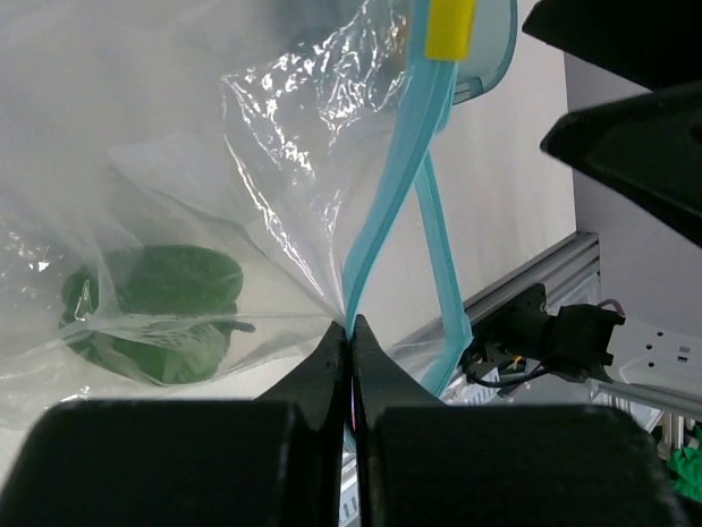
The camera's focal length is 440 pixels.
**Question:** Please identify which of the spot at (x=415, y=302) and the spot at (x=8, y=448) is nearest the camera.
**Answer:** The spot at (x=8, y=448).

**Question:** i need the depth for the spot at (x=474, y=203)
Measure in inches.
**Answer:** 21.7 inches.

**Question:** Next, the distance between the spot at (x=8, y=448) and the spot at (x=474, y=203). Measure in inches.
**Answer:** 19.6 inches.

